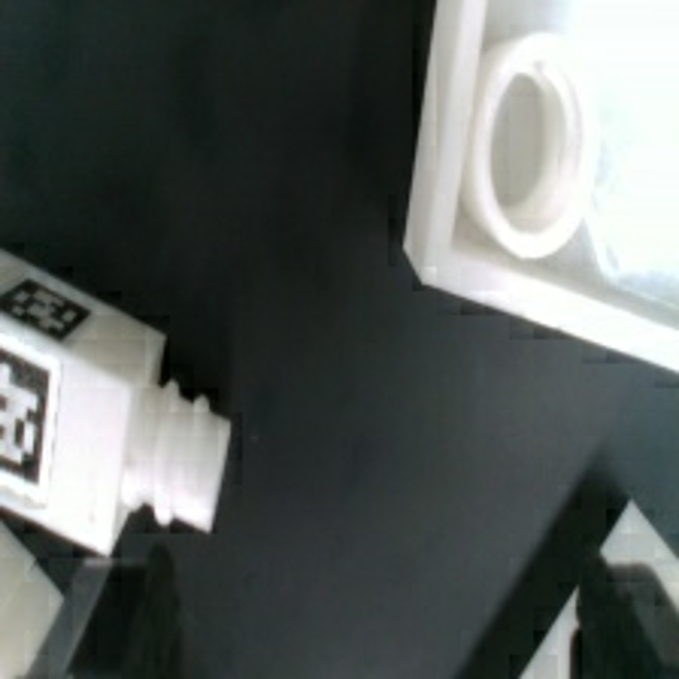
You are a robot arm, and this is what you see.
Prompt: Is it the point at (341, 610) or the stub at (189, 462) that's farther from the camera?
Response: Of the pair the point at (341, 610) and the stub at (189, 462), the one farther out is the point at (341, 610).

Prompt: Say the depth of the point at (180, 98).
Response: The distance between the camera and the point at (180, 98) comes out to 147 mm.

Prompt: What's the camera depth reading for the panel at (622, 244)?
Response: The panel at (622, 244) lies at roughly 160 mm from the camera.

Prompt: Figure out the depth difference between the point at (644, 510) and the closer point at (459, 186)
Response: The depth offset of the point at (644, 510) relative to the point at (459, 186) is 52 mm.

